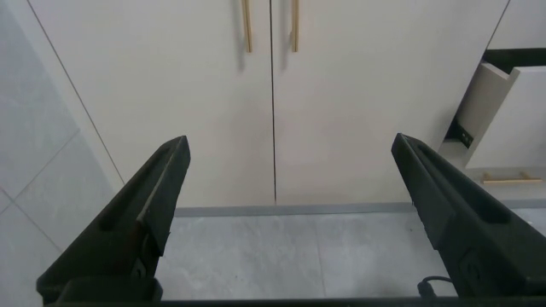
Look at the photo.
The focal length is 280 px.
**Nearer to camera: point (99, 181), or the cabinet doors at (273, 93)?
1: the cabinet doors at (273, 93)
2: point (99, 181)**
1

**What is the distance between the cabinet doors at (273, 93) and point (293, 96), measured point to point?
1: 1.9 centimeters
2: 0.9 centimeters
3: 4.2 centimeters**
3

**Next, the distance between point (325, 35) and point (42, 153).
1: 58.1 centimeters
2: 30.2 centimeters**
1

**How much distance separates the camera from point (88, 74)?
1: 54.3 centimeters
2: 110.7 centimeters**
1

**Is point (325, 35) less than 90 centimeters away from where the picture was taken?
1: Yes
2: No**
1

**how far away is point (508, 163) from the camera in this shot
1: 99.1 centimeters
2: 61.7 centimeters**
2

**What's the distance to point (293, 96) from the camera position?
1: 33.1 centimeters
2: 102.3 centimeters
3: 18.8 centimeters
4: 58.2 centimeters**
4

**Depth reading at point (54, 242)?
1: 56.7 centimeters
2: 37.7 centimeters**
1

